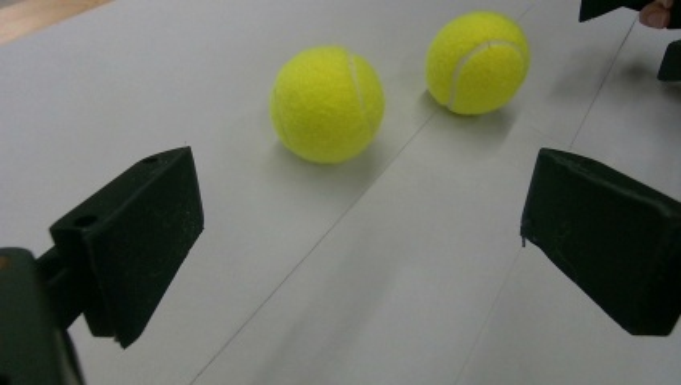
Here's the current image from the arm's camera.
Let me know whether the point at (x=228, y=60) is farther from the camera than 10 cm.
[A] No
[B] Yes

[B]

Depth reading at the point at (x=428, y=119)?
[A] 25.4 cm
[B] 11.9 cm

[A]

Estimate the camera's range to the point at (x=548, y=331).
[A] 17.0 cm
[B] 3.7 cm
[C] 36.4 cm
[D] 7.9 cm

[A]

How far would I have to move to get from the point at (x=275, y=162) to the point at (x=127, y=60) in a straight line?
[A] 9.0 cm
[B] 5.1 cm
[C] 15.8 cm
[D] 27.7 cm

[C]

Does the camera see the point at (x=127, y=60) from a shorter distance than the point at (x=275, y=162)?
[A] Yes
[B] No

[B]

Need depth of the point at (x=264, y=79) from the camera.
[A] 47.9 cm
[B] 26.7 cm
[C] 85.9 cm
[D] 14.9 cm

[B]

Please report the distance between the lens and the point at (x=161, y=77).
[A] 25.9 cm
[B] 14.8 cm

[A]

